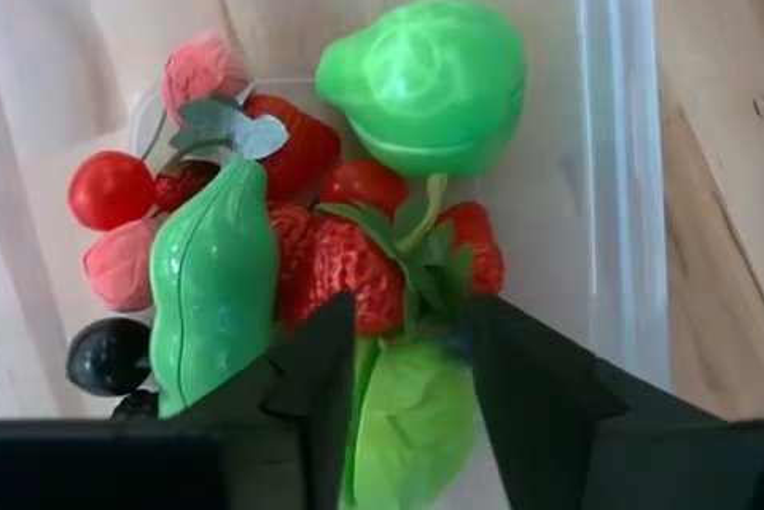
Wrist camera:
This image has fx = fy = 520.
How far forward of the tool tip is the strawberries seen at (338, 262), along the tool axis? Round it.
Answer:
2 cm
Give the lateral move that would center the gripper on the strawberries seen at (338, 262). Round it.
Answer:
left: 2 cm
